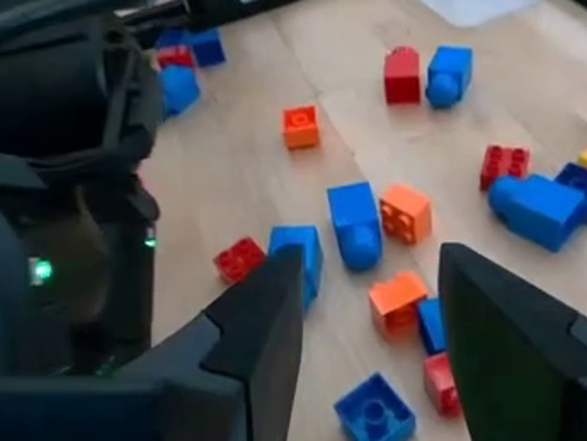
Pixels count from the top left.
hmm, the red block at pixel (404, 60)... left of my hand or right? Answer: Right, that's it.
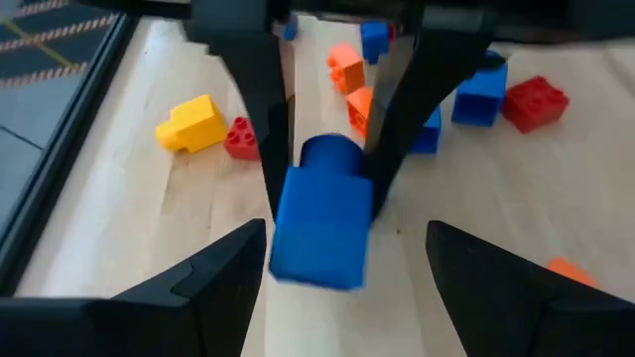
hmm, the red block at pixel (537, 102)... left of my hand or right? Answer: Right, that's it.
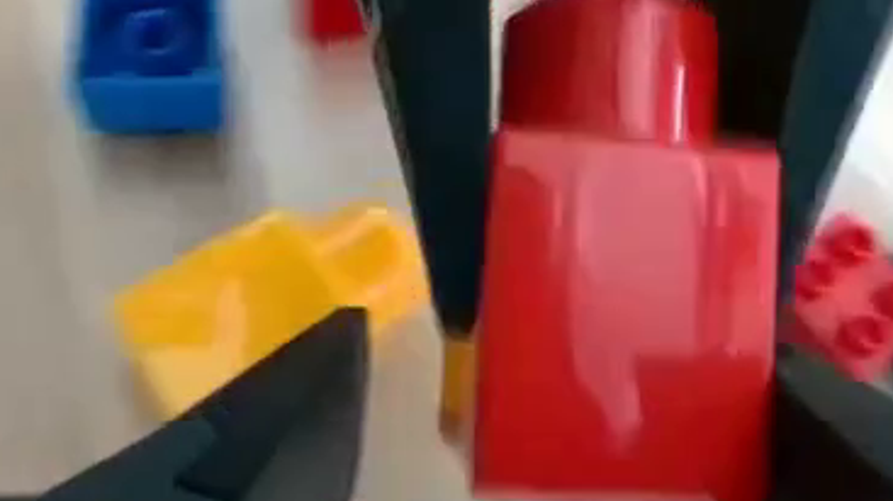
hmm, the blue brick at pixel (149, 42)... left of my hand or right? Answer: Left, that's it.
